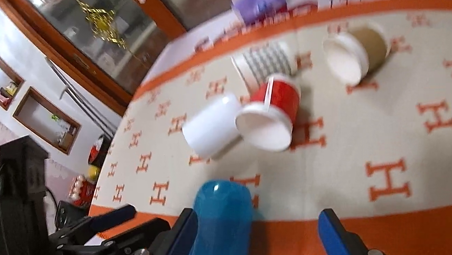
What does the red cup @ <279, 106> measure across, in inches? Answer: 2.3 inches
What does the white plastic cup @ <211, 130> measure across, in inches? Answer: 2.5 inches
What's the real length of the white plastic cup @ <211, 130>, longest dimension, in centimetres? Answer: 8.8 centimetres
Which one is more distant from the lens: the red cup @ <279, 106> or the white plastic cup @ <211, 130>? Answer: the white plastic cup
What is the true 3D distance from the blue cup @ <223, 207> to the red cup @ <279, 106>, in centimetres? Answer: 12.0 centimetres
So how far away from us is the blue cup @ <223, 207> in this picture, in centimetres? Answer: 19.7 centimetres
